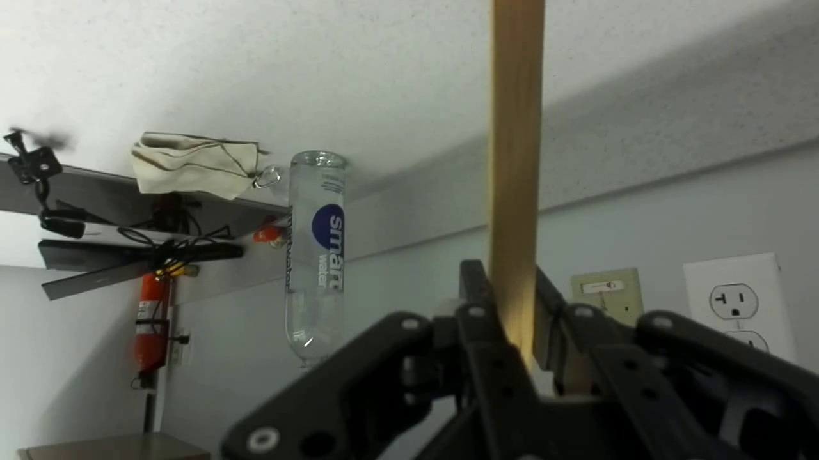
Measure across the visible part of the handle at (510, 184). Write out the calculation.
Real span ≈ 1.5 cm
Edges: (489, 184), (538, 184)
Span in the image = 538 - 489 = 49 px
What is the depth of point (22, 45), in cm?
40.0
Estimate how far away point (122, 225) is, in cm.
94.6
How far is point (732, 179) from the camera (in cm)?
40.5
